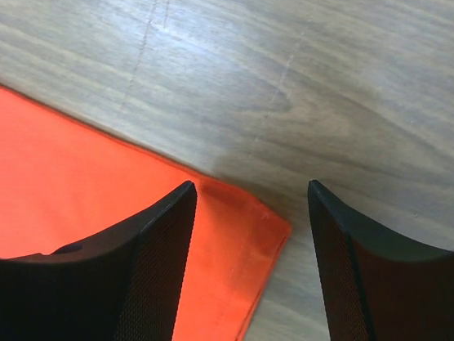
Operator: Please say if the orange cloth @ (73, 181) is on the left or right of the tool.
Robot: Left
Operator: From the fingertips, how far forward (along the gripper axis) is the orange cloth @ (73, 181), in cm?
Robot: 2.1 centimeters
